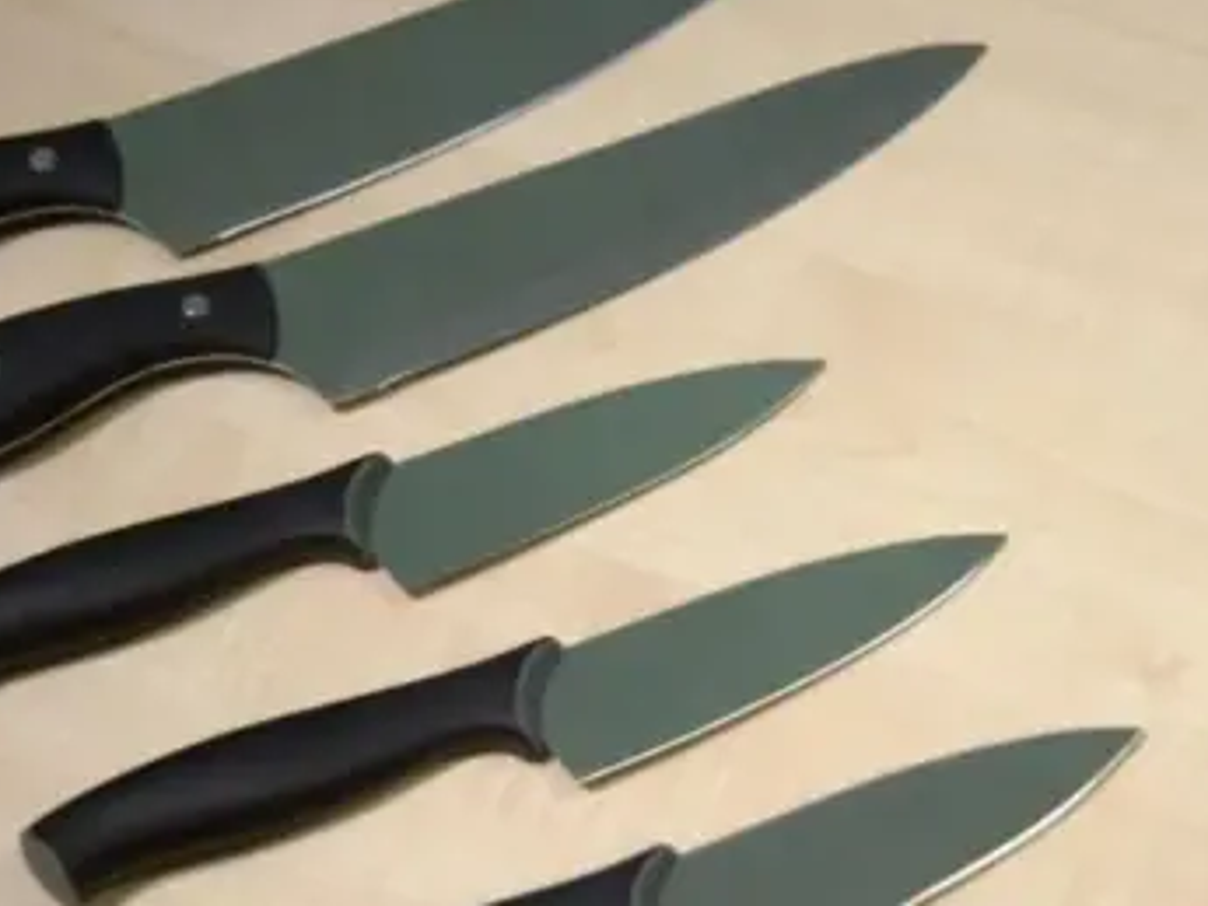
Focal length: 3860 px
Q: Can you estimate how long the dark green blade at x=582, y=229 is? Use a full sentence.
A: The span of the dark green blade at x=582, y=229 along its longest direction is 18.4cm.
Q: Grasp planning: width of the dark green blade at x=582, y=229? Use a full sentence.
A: A grasp on the dark green blade at x=582, y=229 requires a jaw opening of about 3.4cm.
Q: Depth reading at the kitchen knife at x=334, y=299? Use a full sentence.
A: From the viewpoint of this photo, the kitchen knife at x=334, y=299 is 93.5cm away.
